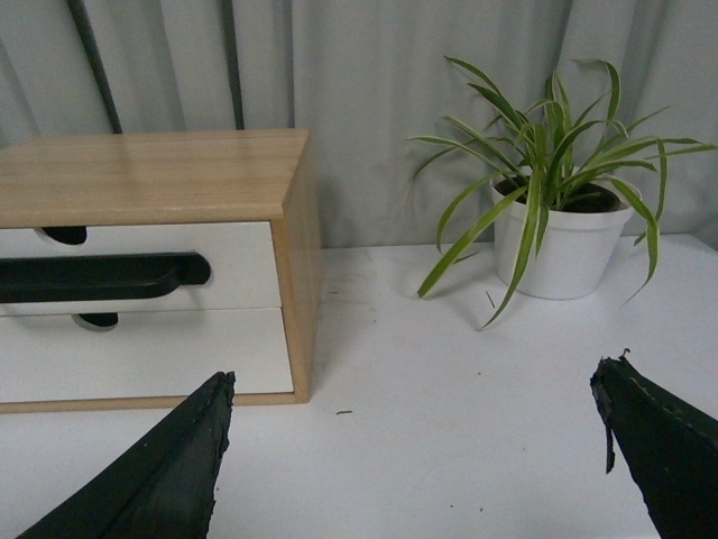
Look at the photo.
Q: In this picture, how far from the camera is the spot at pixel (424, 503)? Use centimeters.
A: About 34.9 centimeters from the camera.
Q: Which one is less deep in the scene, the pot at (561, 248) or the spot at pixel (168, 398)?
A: Should be the spot at pixel (168, 398).
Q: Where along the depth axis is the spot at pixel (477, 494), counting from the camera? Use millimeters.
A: About 354 millimeters from the camera.
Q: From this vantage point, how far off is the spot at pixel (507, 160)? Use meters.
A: Roughly 0.595 meters.
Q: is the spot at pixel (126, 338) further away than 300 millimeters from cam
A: yes
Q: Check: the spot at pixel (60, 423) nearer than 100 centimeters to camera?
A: yes
